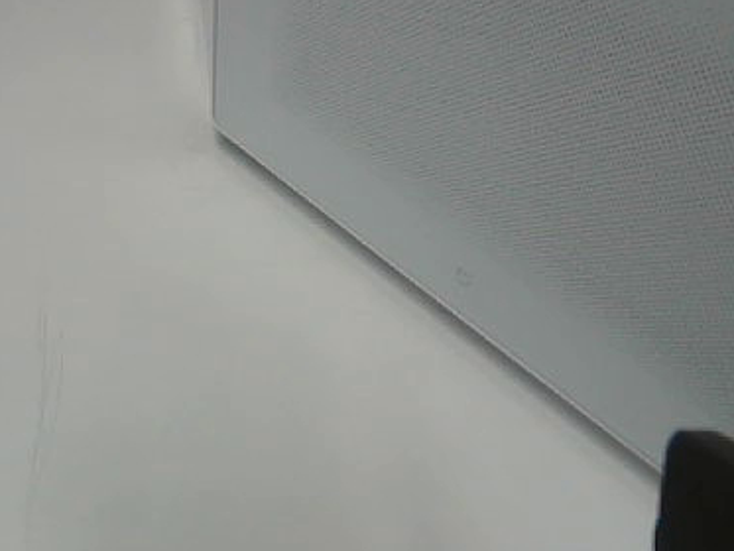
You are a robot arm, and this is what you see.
**What's the distance to the surface at (248, 544) from the camera position, in cm? Number only.**
38.4

**What's the distance to the surface at (538, 453) from the camera position, in cm? Number only.**
43.2

**What's the distance to the surface at (266, 119) from the camera position, in cm? Number only.**
49.3

**What's the distance to the surface at (191, 107) from the camera position, in cm? Number only.**
56.0

**What's the distance to the surface at (185, 101) from the camera position, in cm? Number only.**
56.2

